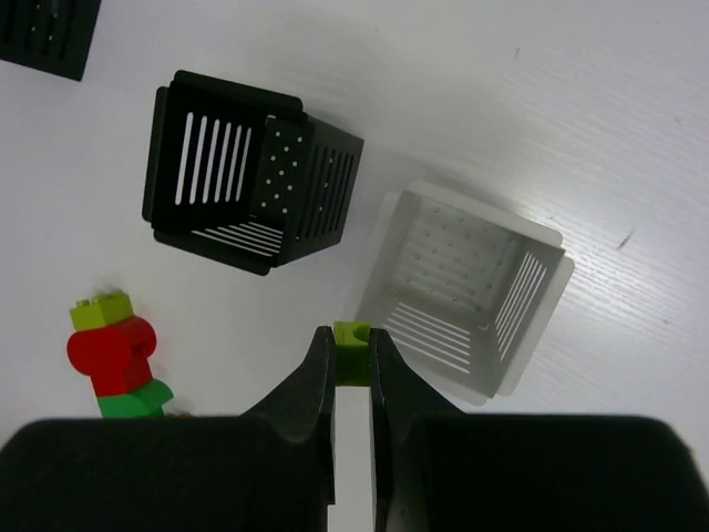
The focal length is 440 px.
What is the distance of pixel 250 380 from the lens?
354 mm

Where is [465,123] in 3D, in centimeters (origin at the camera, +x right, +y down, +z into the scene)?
(6.6, -9.5, 28.0)

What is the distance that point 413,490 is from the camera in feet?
0.176

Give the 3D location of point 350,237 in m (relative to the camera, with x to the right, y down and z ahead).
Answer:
(-0.009, -0.024, 0.312)

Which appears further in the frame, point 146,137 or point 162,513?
point 146,137

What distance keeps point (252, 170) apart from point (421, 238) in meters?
0.130

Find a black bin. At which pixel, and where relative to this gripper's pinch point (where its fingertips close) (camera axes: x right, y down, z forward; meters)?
(212, 155), offset (-0.088, -0.091, 0.112)

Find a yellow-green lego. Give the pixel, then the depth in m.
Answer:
(352, 336), 0.140 m

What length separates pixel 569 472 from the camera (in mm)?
31

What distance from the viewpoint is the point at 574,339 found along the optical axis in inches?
11.30

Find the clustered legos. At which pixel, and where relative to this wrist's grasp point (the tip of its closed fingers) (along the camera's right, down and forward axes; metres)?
[112,355], offset (-0.197, 0.045, 0.196)

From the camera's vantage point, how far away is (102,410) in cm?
35.8

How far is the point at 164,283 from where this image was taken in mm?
358

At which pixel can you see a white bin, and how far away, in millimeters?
(532, 299), 204 millimeters

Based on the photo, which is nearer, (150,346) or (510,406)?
(510,406)

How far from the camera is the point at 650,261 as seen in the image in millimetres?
268

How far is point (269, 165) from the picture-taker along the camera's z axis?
31.5 centimetres

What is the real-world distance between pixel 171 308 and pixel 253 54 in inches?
8.22

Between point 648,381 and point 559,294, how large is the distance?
152 mm

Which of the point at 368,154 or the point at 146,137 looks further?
the point at 146,137

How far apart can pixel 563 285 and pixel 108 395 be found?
0.352m
